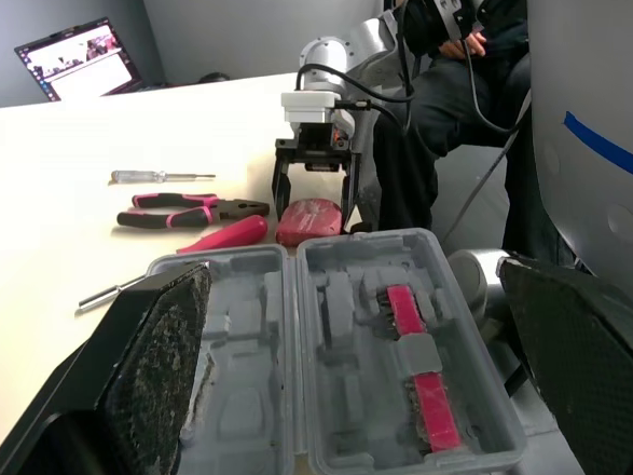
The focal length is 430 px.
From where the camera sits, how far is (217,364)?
0.287m

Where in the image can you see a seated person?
(456, 80)

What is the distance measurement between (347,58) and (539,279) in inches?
14.50

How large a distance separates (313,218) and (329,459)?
0.213 metres

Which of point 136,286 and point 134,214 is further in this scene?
point 134,214

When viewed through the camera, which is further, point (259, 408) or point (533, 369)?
point (259, 408)

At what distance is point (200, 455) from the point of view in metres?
0.239

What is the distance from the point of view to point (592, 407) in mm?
70

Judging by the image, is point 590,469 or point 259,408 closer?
point 590,469

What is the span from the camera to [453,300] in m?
0.305

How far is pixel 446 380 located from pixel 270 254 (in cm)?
16.9

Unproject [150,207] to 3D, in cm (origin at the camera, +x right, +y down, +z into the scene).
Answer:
(-17.9, -3.2, 45.8)

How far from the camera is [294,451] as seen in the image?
23.2 centimetres

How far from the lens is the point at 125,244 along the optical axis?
1.357 ft

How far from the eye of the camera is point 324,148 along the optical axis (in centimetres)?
38.4

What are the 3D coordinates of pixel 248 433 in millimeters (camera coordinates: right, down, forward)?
(-39, 113, 246)

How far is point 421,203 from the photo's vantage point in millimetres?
978
